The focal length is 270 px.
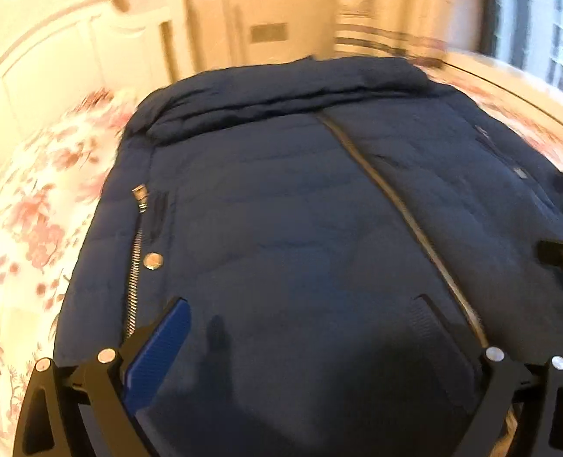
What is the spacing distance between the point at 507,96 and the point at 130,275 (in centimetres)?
77.6

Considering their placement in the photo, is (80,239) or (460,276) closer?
(460,276)

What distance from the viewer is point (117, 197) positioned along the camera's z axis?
239mm

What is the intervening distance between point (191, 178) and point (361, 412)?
0.728ft

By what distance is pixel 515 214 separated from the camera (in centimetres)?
15.5

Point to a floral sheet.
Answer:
(11,251)

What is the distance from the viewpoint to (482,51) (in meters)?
0.683

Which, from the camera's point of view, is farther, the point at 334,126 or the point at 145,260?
the point at 334,126

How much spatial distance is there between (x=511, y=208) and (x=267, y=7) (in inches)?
50.14

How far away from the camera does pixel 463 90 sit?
18.03 inches

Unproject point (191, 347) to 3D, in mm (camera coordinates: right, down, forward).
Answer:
(-48, 62, 125)

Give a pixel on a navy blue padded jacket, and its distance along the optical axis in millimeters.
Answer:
[293, 208], 187 millimeters

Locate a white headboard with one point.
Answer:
(55,52)

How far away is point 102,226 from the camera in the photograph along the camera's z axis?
20.9 cm

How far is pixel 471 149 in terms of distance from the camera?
8.87 inches

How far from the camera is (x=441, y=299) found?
125 mm

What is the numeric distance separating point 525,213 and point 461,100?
0.911ft

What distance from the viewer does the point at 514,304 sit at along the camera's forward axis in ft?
0.361

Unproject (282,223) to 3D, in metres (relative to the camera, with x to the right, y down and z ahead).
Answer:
(0.001, -0.003, 0.178)

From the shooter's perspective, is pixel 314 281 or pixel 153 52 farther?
pixel 153 52
